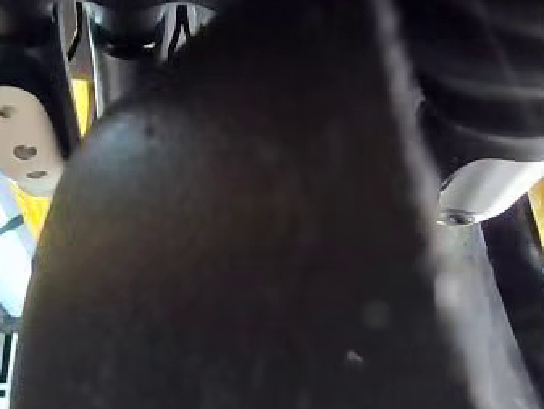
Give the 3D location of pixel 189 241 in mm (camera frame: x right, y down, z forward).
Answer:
(-10, 5, 59)

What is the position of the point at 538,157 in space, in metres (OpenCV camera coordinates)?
(0.039, -0.007, 0.075)

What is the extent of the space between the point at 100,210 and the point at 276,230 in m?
0.025

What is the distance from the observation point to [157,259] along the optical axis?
60 millimetres

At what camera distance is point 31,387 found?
0.061m

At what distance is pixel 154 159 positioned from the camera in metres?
0.063

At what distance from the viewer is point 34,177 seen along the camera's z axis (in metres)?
0.103

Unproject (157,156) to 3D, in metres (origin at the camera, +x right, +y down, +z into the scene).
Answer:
(-0.015, -0.006, 0.063)

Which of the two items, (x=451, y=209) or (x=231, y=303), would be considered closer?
(x=231, y=303)

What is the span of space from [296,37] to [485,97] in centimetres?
2.7

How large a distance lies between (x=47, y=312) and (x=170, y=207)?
23 mm

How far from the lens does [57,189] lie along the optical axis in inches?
2.80

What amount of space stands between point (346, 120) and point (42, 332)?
4.8cm

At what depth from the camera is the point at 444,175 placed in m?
0.088

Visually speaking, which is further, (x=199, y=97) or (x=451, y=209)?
(x=451, y=209)

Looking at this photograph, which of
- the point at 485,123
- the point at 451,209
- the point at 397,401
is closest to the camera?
the point at 397,401

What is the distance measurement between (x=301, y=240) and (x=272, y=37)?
0.026 m

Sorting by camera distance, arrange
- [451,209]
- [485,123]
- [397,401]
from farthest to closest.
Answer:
[451,209] → [485,123] → [397,401]

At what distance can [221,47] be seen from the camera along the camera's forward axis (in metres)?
0.064

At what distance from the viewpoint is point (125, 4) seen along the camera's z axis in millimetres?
76

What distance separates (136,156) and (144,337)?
0.077 ft

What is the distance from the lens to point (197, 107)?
6.2cm
